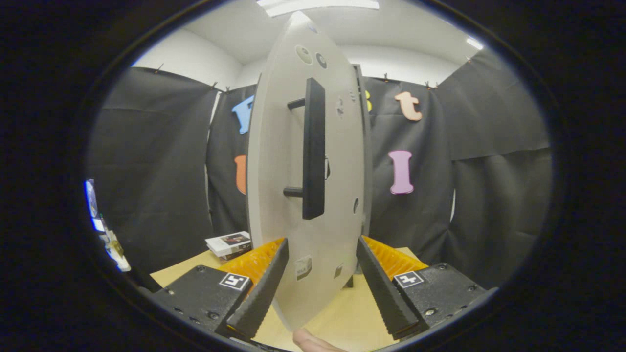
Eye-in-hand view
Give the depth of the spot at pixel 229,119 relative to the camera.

1032 millimetres

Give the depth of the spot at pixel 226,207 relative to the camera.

968 millimetres

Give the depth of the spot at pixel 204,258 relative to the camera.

562 millimetres

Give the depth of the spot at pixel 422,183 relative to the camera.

926 millimetres

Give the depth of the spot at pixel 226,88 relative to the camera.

1060 millimetres

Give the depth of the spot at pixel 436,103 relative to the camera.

877 millimetres

